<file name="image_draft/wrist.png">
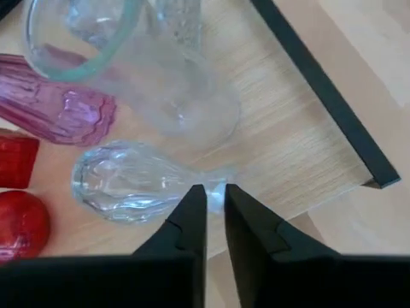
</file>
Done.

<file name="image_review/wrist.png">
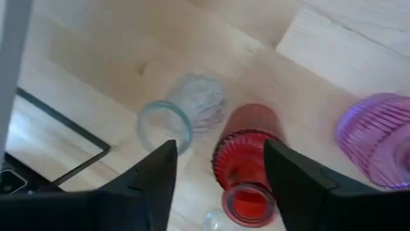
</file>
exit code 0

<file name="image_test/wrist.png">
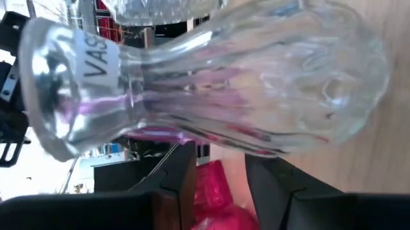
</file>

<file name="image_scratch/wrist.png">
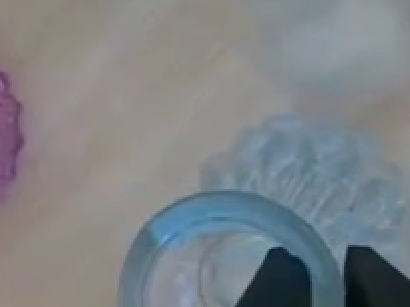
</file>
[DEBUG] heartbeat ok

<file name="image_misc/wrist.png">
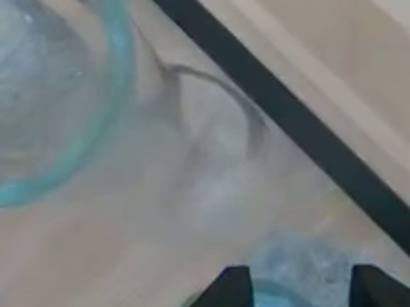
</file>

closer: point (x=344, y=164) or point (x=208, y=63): point (x=344, y=164)
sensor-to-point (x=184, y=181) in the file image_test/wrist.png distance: 6.5cm
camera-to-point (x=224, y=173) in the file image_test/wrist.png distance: 23.3cm
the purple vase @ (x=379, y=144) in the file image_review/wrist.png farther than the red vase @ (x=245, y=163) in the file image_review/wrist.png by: 2.2cm
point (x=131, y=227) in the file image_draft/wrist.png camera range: 23.1cm
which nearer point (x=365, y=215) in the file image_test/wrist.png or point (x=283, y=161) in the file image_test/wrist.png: point (x=365, y=215) in the file image_test/wrist.png
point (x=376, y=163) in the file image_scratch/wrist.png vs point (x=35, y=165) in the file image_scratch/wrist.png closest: point (x=376, y=163) in the file image_scratch/wrist.png
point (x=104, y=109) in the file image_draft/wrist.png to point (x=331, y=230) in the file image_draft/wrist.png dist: 27.4cm
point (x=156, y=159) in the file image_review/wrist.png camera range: 7.9cm
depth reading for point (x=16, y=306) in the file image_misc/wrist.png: 25.3cm
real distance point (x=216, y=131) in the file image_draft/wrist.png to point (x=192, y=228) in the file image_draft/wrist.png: 15.3cm
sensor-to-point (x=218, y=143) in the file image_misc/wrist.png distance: 24.6cm
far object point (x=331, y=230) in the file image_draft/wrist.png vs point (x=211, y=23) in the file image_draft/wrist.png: point (x=331, y=230) in the file image_draft/wrist.png
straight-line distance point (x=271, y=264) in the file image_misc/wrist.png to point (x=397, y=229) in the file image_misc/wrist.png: 5.9cm
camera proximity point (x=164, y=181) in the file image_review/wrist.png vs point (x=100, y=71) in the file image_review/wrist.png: point (x=164, y=181) in the file image_review/wrist.png
